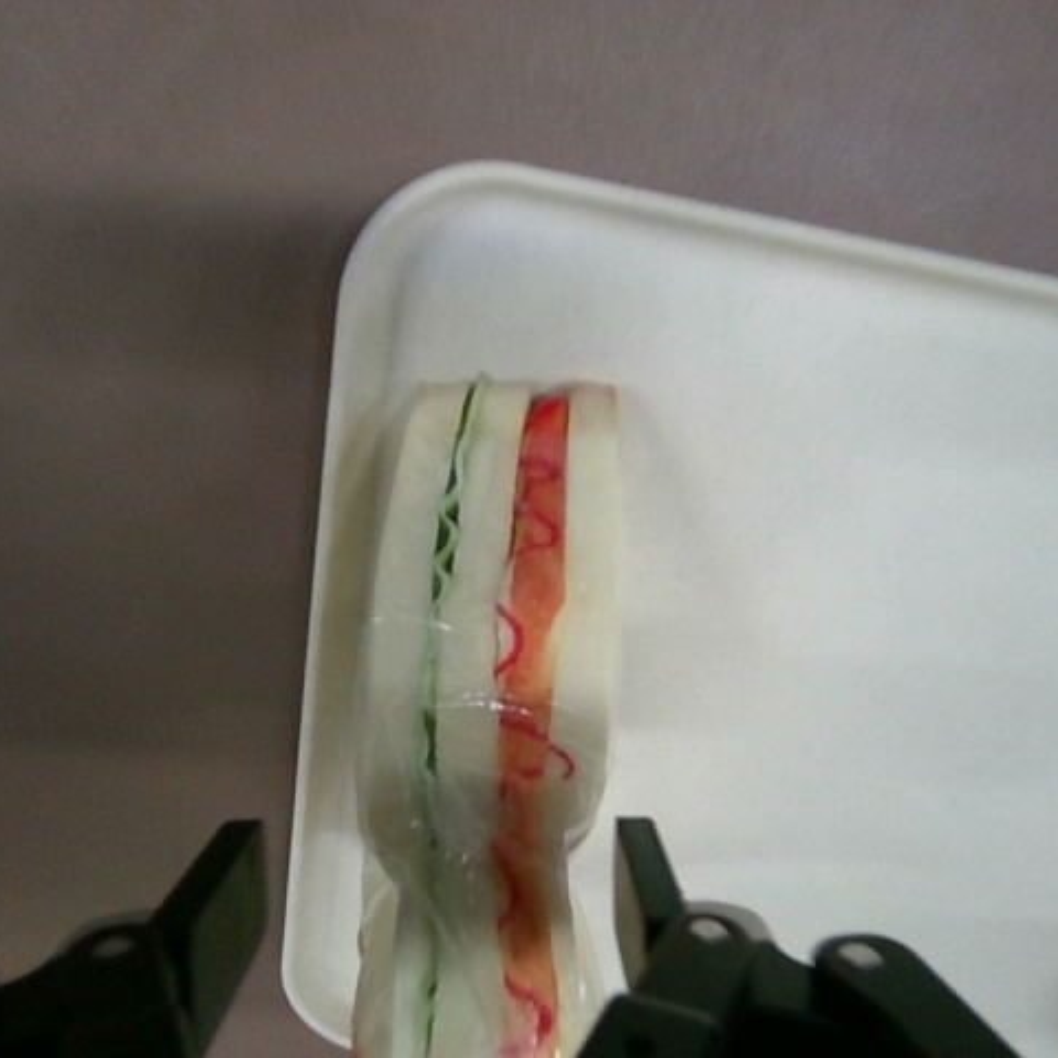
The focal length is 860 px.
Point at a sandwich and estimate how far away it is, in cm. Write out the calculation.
Position in the image: (497, 640)
Edge pixels: (362, 713), (609, 729)
Size in the image = sqrt((609 - 362)^2 + (729 - 713)^2) = 248 px
Actual size: about 4.6 cm
Distance from the camera = focal length * actual size / size in the image = 860 * 4.6 / 248 = 16.0 cm
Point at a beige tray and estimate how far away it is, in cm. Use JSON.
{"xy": [904, 554], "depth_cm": 21.9}
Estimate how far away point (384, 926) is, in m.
0.16
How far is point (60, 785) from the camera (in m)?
0.25
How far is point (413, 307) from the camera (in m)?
0.20
